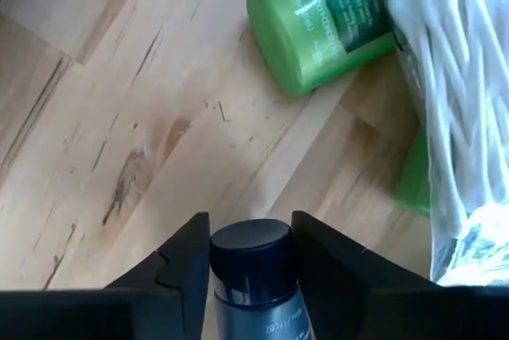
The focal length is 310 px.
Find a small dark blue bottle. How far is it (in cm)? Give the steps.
Position in the image: (260, 306)
Opposite edges: (215, 288), (296, 277)
Apparent size = √((296 - 215)² + (288 - 277)²) = 82 px
Physical size ≈ 2.4 cm
Distance from the camera = focal length × physical size / apparent size = 310 × 2.4 / 82 = 9.1 cm
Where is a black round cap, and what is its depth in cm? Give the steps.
Position in the image: (252, 249)
Opposite edges: (212, 269), (295, 256)
Apparent size = √((295 - 212)² + (269 - 256)²) = 84 px
Physical size ≈ 2.5 cm
Distance from the camera = focal length × physical size / apparent size = 310 × 2.5 / 84 = 9.2 cm
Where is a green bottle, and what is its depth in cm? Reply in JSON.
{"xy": [320, 37], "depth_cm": 9.5}
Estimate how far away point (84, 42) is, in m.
0.115
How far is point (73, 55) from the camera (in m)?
0.115
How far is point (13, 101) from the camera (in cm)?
11.4
